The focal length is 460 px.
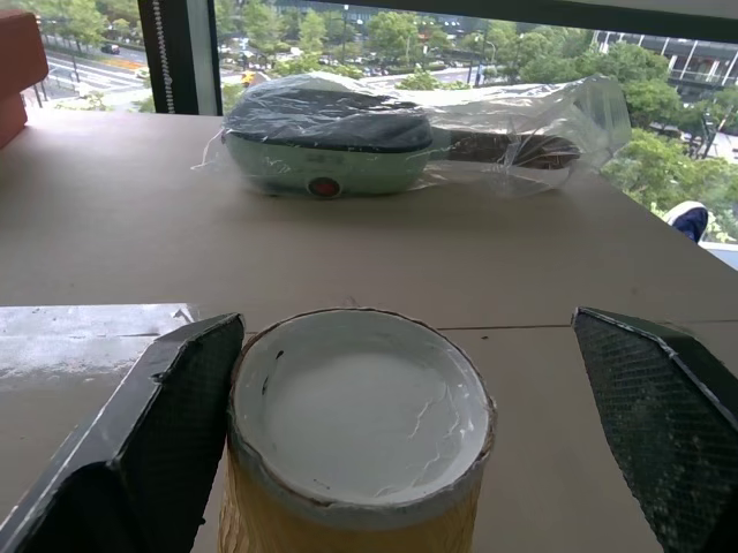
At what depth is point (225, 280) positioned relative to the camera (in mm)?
276

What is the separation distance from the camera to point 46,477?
0.182 ft

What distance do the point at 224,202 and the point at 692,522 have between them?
361 millimetres

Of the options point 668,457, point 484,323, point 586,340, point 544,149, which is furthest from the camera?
point 544,149

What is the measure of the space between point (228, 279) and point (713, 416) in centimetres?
25.3

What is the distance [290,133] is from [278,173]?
0.035m

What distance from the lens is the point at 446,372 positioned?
8.7 cm

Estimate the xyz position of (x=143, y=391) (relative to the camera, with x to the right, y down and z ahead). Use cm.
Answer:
(-3.1, 1.6, 6.4)

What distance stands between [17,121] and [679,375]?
60.8 cm

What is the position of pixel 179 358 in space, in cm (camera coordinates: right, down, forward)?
(-2.9, 1.3, 7.1)

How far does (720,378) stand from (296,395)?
2.61 inches

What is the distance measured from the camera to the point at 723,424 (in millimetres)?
59

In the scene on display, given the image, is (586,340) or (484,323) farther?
(484,323)

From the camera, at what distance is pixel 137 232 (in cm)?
31.9

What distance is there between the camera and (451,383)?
86mm

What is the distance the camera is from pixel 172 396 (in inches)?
2.69

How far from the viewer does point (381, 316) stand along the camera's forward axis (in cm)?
9.8

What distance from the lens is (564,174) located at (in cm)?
45.5

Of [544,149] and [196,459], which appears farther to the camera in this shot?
[544,149]

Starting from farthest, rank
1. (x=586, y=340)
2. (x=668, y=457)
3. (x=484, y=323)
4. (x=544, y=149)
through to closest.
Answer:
(x=544, y=149), (x=484, y=323), (x=586, y=340), (x=668, y=457)

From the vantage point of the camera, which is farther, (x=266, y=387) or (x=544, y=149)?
(x=544, y=149)

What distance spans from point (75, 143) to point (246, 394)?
1.673ft

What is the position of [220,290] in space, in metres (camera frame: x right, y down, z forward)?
(-0.083, 0.008, 0.266)
